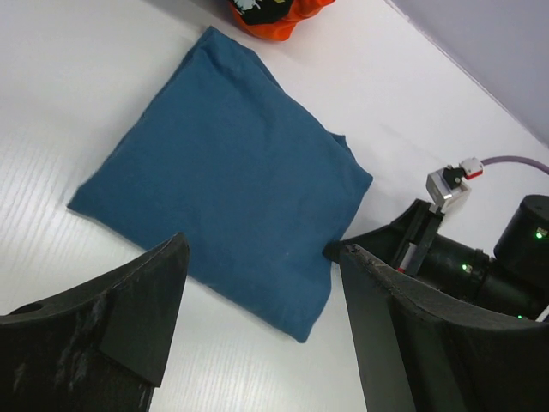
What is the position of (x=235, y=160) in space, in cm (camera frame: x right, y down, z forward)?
(-4.2, -5.0, 33.9)

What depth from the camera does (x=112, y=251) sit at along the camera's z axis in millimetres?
292

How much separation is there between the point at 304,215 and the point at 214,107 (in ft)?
0.49

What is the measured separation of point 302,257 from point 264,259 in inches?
1.94

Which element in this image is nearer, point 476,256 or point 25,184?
point 25,184

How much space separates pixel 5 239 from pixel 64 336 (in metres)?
0.25

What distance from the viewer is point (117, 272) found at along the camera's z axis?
10.6 centimetres

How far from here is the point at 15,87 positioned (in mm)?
271

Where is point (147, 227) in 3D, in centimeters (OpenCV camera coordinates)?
(-11.3, 1.5, 29.3)

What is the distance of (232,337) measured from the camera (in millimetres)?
337

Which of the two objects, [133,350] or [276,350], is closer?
[133,350]

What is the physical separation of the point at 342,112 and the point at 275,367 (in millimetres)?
329

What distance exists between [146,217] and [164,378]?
0.478 ft

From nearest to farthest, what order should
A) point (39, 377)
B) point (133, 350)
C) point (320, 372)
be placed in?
point (39, 377), point (133, 350), point (320, 372)

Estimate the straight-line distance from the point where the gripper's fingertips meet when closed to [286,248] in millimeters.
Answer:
209

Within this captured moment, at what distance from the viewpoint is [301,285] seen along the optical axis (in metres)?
0.36

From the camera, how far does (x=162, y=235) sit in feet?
0.98

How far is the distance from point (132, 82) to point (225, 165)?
0.12 m

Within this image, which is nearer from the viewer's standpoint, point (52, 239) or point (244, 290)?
point (52, 239)

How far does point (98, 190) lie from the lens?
0.901 feet

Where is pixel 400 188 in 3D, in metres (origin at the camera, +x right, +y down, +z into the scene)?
(0.183, -0.032, 0.496)

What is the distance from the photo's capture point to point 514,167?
0.69 m

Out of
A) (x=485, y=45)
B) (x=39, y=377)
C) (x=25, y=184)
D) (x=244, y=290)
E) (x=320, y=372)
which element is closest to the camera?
(x=39, y=377)

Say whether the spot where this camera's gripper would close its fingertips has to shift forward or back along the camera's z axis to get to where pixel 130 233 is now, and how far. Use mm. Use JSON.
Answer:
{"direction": "forward", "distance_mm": 143}

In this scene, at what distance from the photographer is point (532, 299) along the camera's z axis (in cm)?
29.9

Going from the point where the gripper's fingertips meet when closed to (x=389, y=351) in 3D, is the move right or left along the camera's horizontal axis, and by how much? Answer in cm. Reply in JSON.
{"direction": "right", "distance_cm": 3.7}

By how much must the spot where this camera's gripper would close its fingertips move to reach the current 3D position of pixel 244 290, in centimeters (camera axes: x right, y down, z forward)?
(-2.5, 6.0, 18.0)
